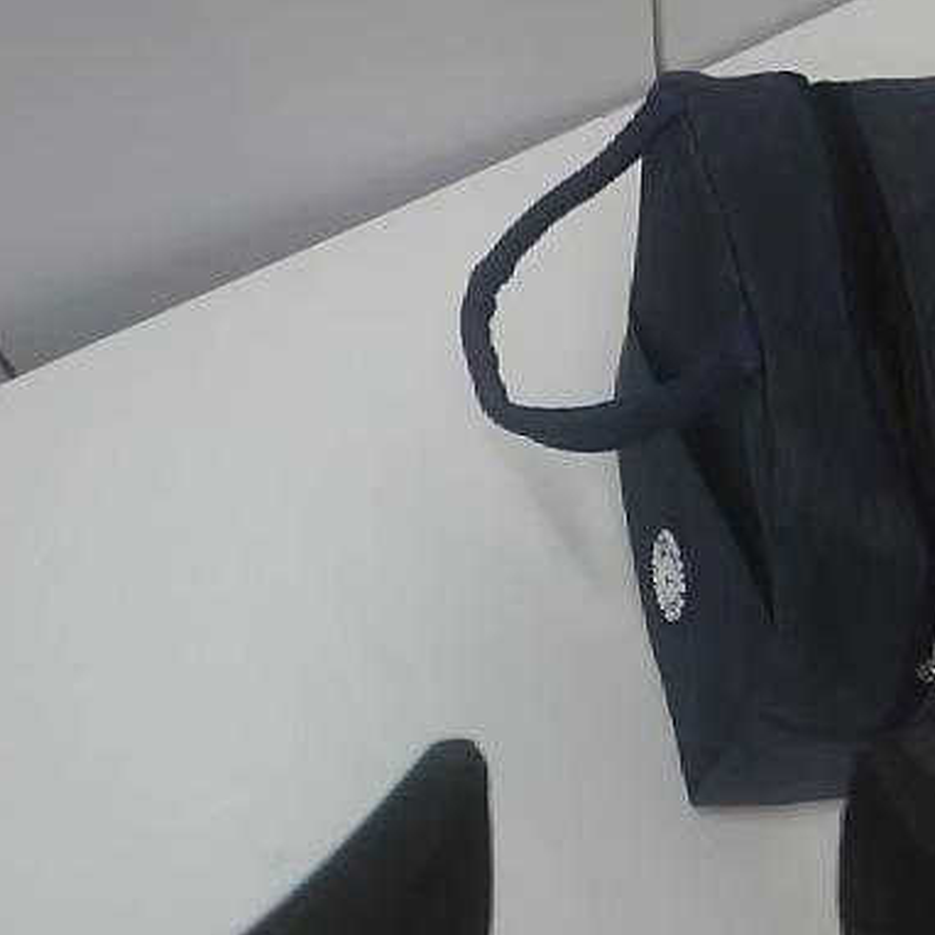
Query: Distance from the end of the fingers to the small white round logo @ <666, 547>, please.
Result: Around 32.4 centimeters to the small white round logo @ <666, 547>.
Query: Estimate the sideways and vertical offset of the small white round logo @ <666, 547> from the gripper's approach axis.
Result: To line the gripper up with the small white round logo @ <666, 547> in its own frame, it should move 0.5 centimeters right and 10.1 centimeters down.
